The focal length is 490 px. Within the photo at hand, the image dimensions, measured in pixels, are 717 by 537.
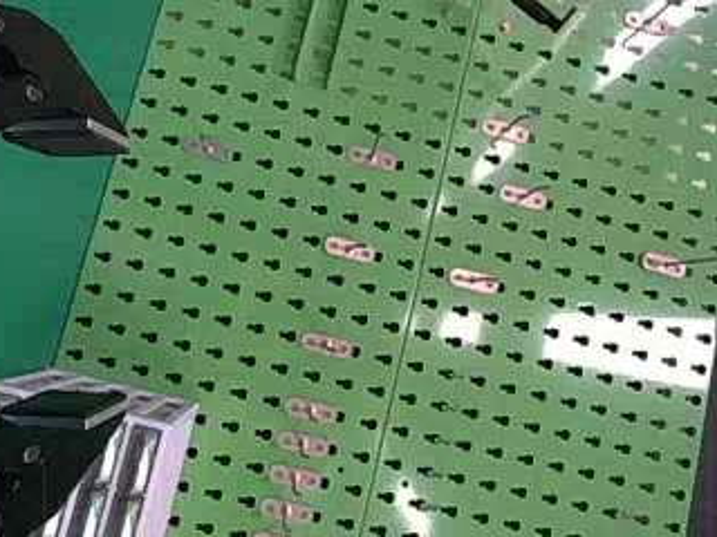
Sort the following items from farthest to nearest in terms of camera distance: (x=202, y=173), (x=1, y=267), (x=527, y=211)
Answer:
1. (x=527, y=211)
2. (x=202, y=173)
3. (x=1, y=267)

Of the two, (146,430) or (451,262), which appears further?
(451,262)

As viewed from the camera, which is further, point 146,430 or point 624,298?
point 624,298

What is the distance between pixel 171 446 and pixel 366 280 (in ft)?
1.168

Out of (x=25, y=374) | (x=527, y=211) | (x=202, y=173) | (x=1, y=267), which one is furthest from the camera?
(x=527, y=211)

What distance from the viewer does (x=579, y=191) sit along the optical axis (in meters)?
0.801

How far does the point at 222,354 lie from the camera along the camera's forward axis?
0.726 meters

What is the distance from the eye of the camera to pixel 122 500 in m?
0.535

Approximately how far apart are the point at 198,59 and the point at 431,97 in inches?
14.81

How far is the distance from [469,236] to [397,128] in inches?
8.10

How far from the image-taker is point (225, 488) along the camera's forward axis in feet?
2.285

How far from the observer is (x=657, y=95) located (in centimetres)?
83.3

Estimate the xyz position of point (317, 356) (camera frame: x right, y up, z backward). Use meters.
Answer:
(-0.064, -0.134, -0.730)

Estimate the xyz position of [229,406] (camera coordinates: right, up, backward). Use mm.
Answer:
(-193, -205, -709)

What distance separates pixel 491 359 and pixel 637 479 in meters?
0.295

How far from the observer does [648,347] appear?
788mm

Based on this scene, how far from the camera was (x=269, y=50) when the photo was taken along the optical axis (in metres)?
0.768

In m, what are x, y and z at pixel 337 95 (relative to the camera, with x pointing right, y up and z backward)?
(-0.035, 0.277, -0.771)

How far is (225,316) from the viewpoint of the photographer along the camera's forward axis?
0.725 m

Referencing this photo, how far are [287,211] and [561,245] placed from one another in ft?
1.438

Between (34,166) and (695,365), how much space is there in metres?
0.992

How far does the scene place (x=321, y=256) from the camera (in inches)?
29.28

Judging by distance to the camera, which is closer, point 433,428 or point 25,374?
point 25,374
